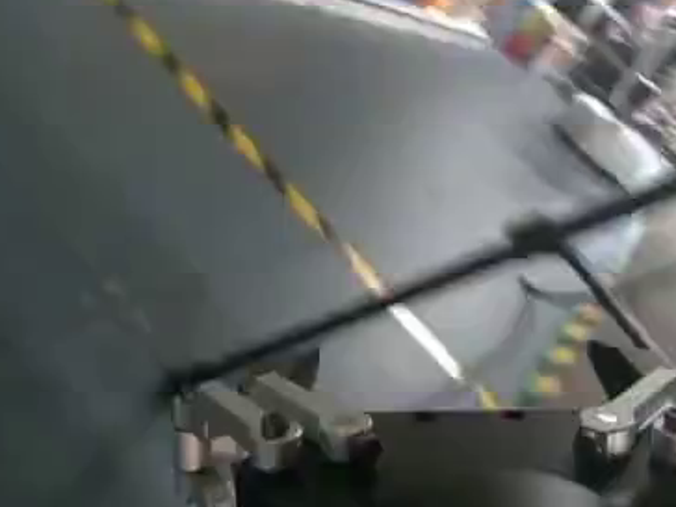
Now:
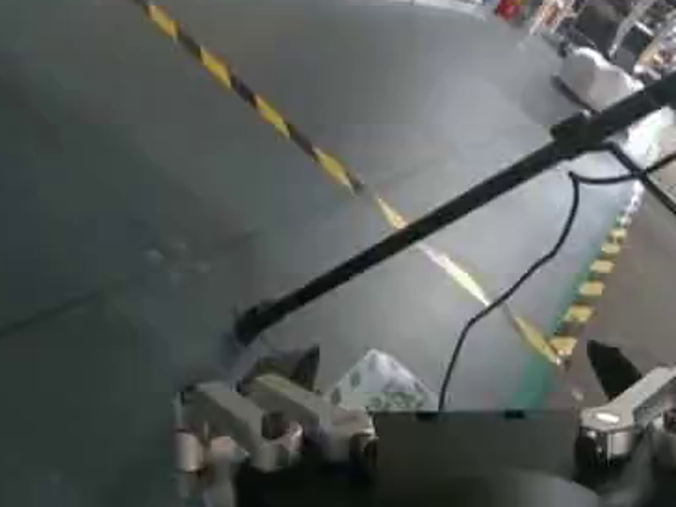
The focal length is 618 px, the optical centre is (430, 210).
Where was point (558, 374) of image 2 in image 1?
out of view
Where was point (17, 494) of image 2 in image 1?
out of view
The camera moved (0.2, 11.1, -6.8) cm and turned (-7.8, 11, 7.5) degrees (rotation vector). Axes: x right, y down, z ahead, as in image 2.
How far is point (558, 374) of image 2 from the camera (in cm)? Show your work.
Same point in image 1: out of view, so can't triangulate
Depth ≈ 109.9 cm
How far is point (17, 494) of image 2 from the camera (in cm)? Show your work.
Same point in image 1: out of view, so can't triangulate
Depth ≈ 49.7 cm
